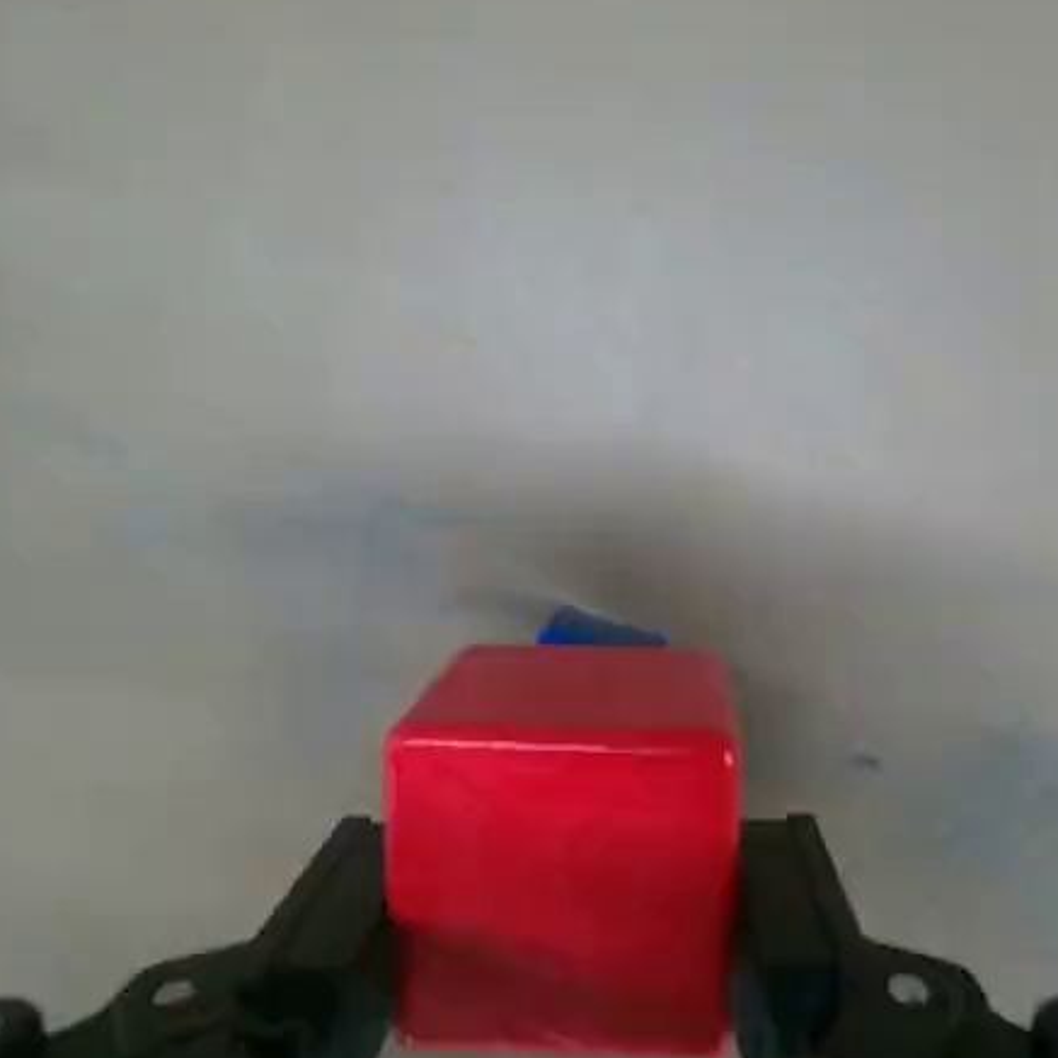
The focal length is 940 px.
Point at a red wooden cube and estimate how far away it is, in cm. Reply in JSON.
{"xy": [562, 851], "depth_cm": 11.7}
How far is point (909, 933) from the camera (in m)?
0.264
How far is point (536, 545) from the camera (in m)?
0.254
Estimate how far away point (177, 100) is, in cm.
24.3
